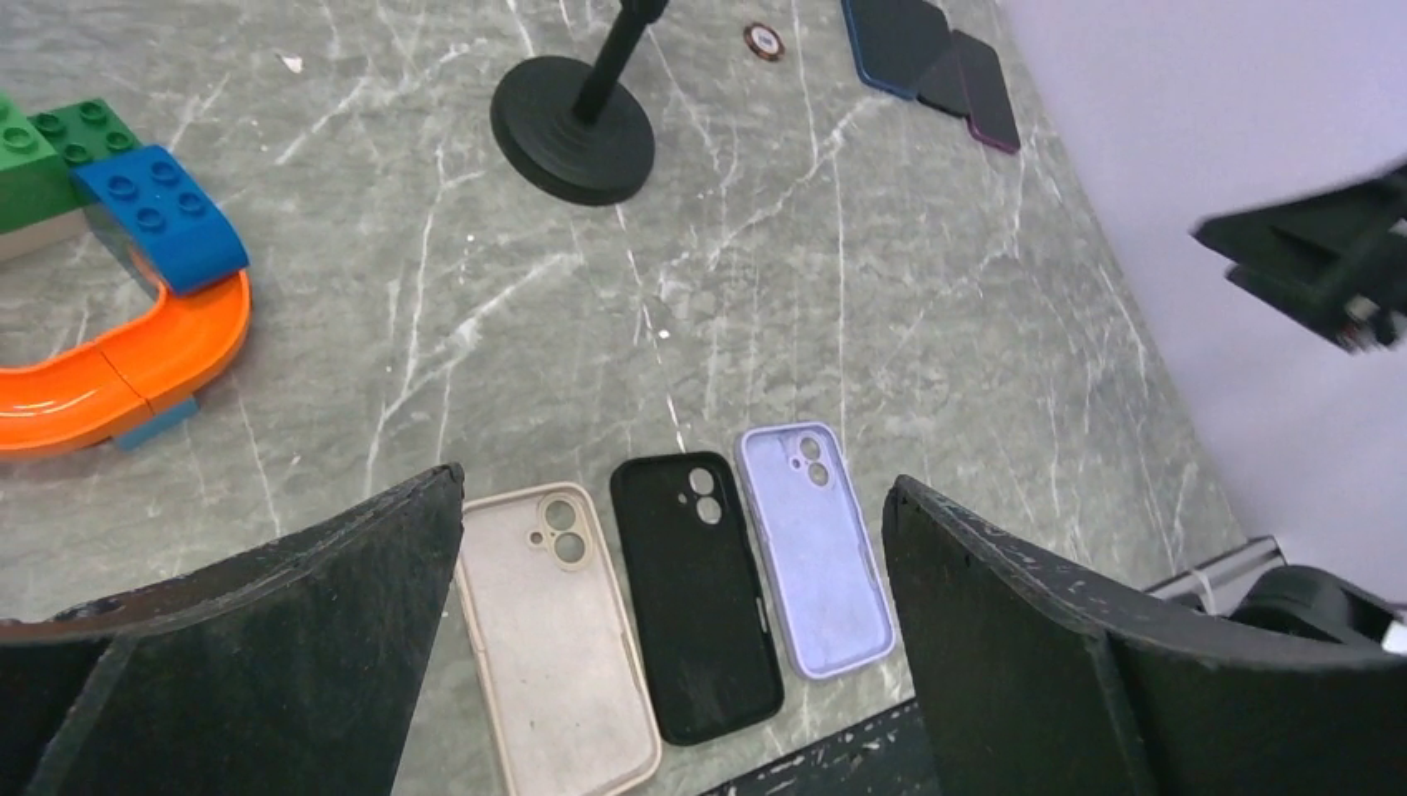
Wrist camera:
Okay, the beige case at (553, 640) versus the blocks at (158, 216): which one's closer to the camera? The blocks
How long is the lilac case at (815, 548) please? Round it. Approximately 6 inches
If I'm looking through this camera, how far away is the stand at (573, 150)? Round it. Approximately 18 inches
I'd like the distance from the camera to the black case at (696, 596). Round it. Approximately 15 inches
